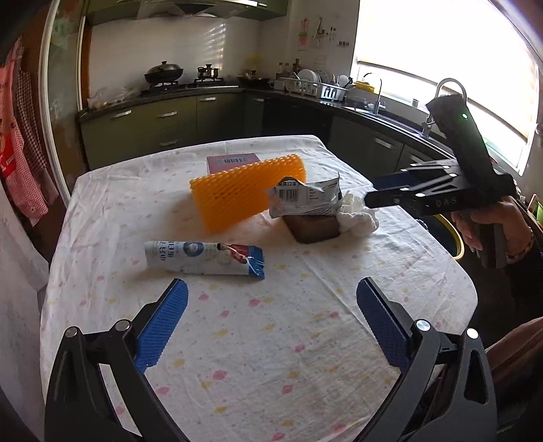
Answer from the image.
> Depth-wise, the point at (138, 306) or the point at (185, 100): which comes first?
the point at (138, 306)
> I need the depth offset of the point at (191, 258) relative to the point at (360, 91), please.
around -996 mm
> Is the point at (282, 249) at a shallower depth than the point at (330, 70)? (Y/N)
Y
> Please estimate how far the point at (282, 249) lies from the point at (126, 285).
around 181 mm
